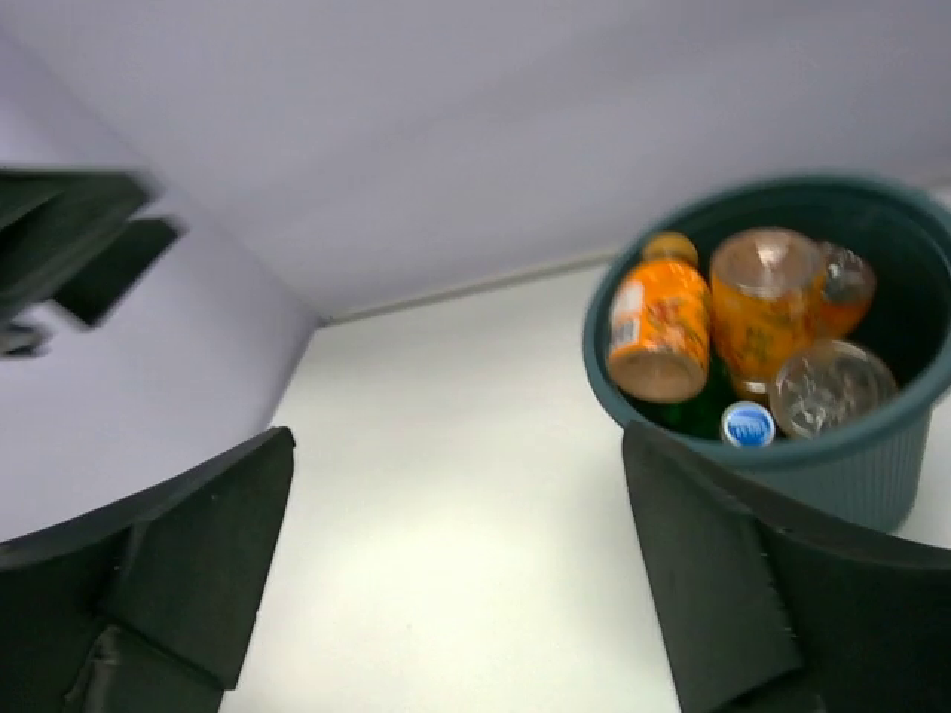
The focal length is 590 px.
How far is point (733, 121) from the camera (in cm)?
65.5
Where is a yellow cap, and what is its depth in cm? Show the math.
Location: (664, 244)
Edges: (646, 243), (698, 251)
Apparent span = √((698 - 646)² + (251 - 243)²) = 53 px
True span ≈ 3.7 cm
Distance = focal length · true span / apparent span = 590 · 3.7 / 53 = 41.2 cm
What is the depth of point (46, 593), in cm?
6.2
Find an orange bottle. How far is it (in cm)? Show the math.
Location: (659, 352)
Edges: (611, 317), (709, 317)
Apparent span = 709 - 611 = 98 px
True span ≈ 6.1 cm
Distance = focal length · true span / apparent span = 590 · 6.1 / 98 = 36.7 cm
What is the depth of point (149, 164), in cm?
93.1
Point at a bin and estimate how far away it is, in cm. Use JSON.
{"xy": [856, 474], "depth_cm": 33.2}
